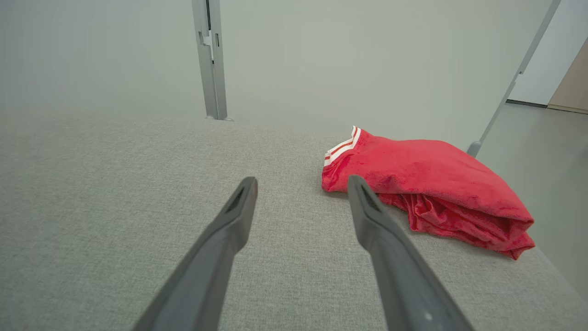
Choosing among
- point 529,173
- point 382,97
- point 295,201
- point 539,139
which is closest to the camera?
point 295,201

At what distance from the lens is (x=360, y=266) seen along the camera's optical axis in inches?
8.52

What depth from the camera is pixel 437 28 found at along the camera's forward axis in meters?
0.662

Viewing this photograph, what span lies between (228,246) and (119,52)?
0.922 metres

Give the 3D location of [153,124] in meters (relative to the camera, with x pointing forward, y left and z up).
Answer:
(0.420, 0.261, 0.076)

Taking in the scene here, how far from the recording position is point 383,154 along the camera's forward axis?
288 millimetres

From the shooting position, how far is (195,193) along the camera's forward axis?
0.881 feet

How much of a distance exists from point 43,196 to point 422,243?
1.399ft

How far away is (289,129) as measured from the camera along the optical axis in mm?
463

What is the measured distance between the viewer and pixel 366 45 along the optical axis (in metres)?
0.690

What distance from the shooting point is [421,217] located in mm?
241

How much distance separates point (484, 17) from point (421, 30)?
0.629 feet

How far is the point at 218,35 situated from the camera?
2.236 ft

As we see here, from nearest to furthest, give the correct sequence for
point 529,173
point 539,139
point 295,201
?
point 295,201 < point 529,173 < point 539,139

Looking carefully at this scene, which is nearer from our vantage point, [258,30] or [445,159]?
[445,159]

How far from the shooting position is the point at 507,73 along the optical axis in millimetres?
727

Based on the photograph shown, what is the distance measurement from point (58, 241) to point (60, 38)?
34.03 inches

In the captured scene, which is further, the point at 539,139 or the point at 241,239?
the point at 539,139

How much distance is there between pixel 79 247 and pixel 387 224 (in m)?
0.266

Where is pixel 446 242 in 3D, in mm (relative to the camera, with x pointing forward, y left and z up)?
(250, -174, -87)

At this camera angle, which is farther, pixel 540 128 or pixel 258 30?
pixel 540 128

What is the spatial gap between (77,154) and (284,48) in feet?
1.939

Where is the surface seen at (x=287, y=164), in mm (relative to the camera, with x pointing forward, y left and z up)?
(340, 7, 0)
